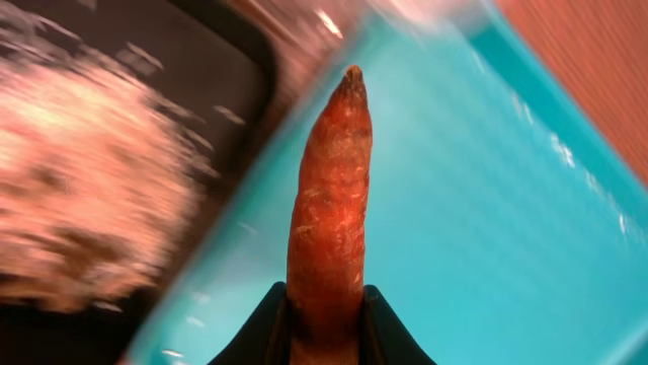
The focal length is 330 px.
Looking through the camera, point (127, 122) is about 16.0 centimetres away.
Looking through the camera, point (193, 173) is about 17.7 centimetres away.
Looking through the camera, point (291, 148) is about 18.5 centimetres away.
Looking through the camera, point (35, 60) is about 14.7 centimetres away.
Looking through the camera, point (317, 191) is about 8.3 centimetres away.
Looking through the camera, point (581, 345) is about 29.4 centimetres away.
